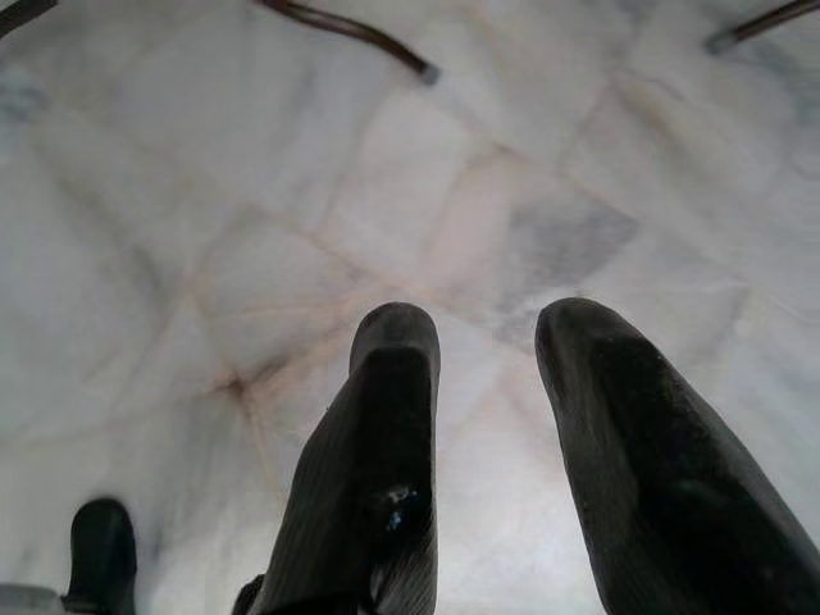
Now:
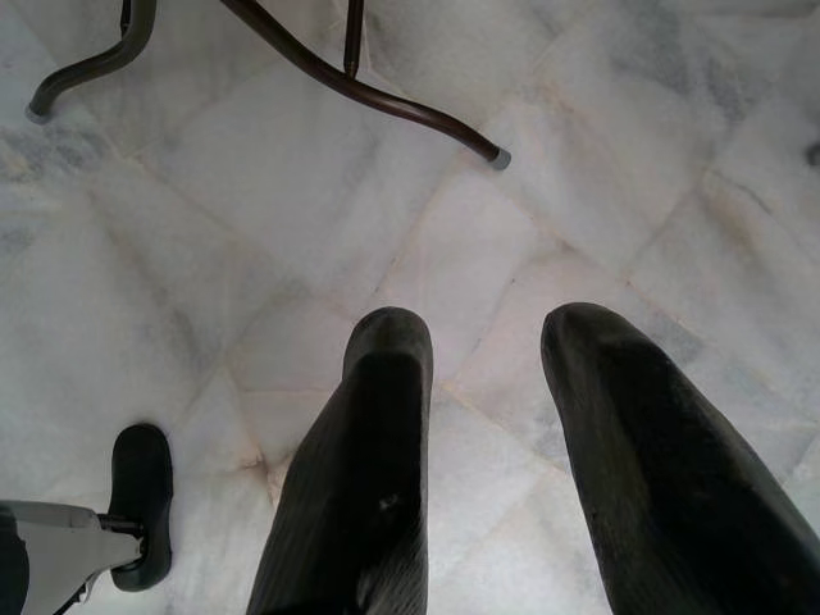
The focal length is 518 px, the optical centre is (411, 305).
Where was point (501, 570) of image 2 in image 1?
[480, 454]
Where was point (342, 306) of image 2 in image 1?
[298, 225]
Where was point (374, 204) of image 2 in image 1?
[317, 128]
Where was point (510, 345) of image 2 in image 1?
[462, 243]
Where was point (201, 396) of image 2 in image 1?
[169, 325]
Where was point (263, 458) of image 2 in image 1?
[236, 377]
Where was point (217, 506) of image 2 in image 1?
[196, 429]
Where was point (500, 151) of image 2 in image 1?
[431, 66]
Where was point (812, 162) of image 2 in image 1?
[714, 51]
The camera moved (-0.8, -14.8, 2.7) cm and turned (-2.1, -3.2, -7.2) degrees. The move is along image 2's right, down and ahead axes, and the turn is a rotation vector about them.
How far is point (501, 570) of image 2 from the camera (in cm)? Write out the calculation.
Match in image 1: (480, 454)
Lens distortion: small
With the camera's turn undone = (480, 454) rotated by (2.1, 3.2, 7.2) degrees = (491, 444)
Parallax in y = 444 − 570 = -126 px
Pixels from centre = 444 − 305 = 139 px
Depth = (focal length × move down − pixels from centre × move ahead) / parallax = (518 × (-14.8) − 139 × 2.7) / (-126) = (-7666.4 − 375.3) / (-126) = -8041.7 / (-126) = 63.8 cm
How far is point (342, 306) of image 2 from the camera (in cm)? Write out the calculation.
Match in image 1: (298, 225)
Lens distortion: small
With the camera's turn undone = (298, 225) rotated by (2.1, 3.2, 7.2) degrees = (339, 195)
Parallax in y = 195 − 306 = -111 px
Pixels from centre = 195 − 305 = -110 px
Depth = (focal length × move down − pixels from centre × move ahead) / parallax = (518 × (-14.8) − (-110) × 2.7) / (-111) = (-7666.4 − (-297)) / (-111) = -7369.4 / (-111) = 66.4 cm
